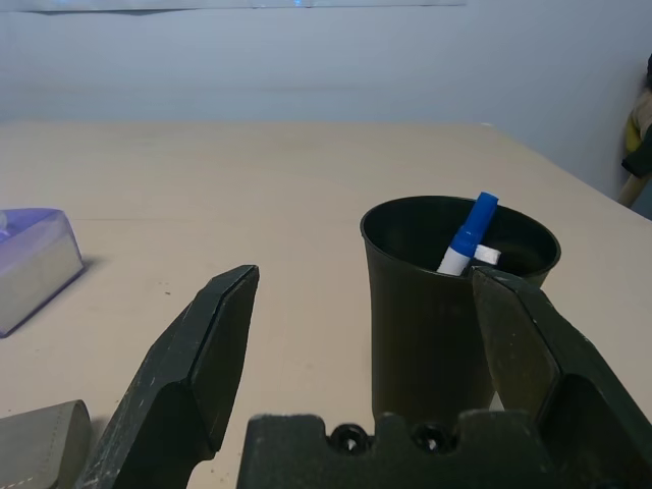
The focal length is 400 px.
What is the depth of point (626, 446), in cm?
6.5
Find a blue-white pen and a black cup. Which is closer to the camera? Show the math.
Blue-white pen: at (460, 252), depth: about 20.4 cm
Black cup: at (431, 376), depth: about 17.3 cm
Comparison: 17.3 < 20.4
Closer to the camera: black cup
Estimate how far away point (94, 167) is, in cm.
65.5
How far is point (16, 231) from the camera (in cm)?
29.3
